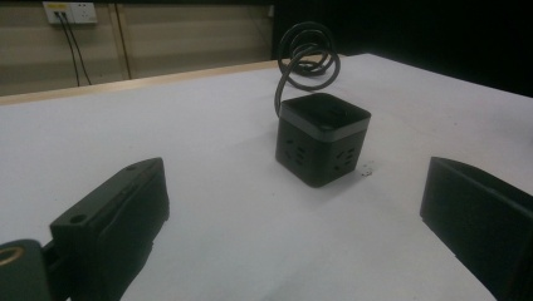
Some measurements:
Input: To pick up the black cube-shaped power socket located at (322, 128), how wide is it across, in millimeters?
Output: That'd be about 73 mm.
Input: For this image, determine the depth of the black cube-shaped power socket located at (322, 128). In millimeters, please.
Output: Looks like 201 mm.
